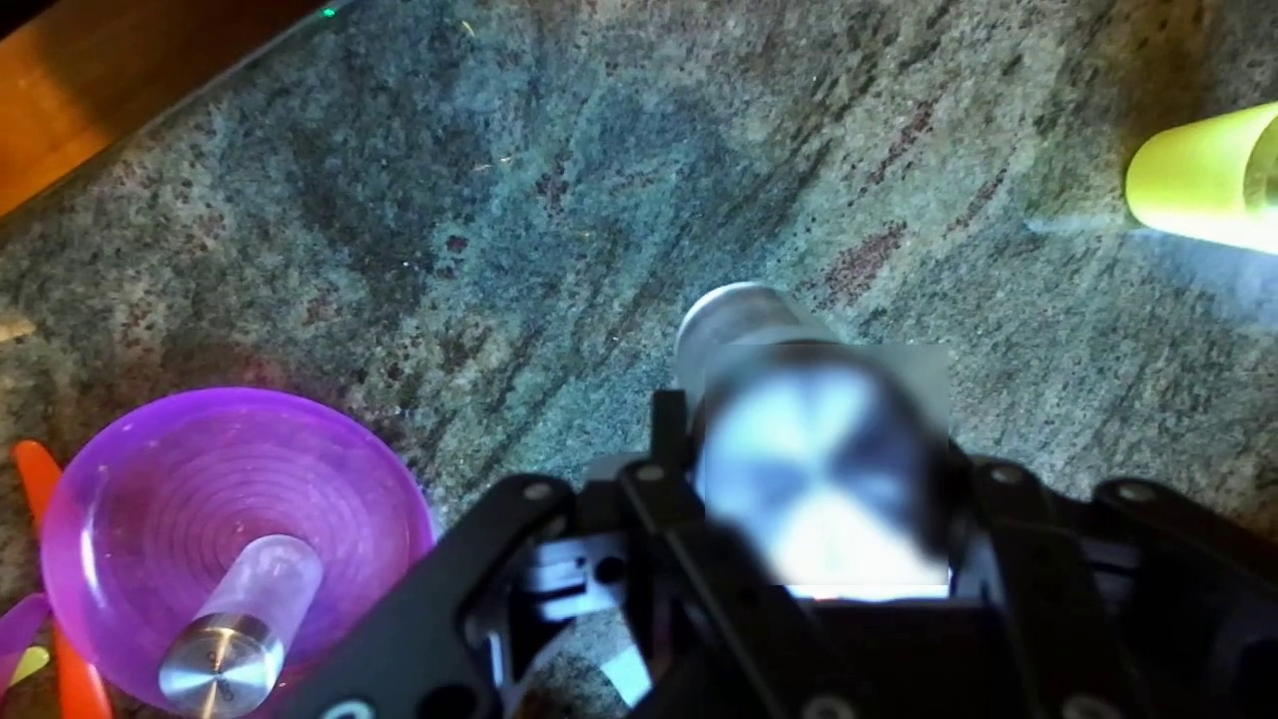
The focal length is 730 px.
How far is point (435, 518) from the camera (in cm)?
40.6
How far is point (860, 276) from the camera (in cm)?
41.7
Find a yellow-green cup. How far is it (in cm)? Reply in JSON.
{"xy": [1192, 176], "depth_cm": 38.3}
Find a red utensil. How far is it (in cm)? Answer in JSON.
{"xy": [79, 680], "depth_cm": 38.6}
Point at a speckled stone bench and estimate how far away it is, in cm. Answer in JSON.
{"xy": [558, 210], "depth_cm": 38.0}
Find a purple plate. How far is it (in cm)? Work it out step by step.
Position in the image: (241, 464)
Endpoints: (91, 661), (342, 414)
Span in the image = sqrt((342 - 91)^2 + (661 - 414)^2) = 352 px
True span: about 18.0 cm
Distance from the camera = focal length * true span / span in the image = 730 * 18.0 / 352 = 37.3 cm
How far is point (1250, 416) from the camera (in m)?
0.485
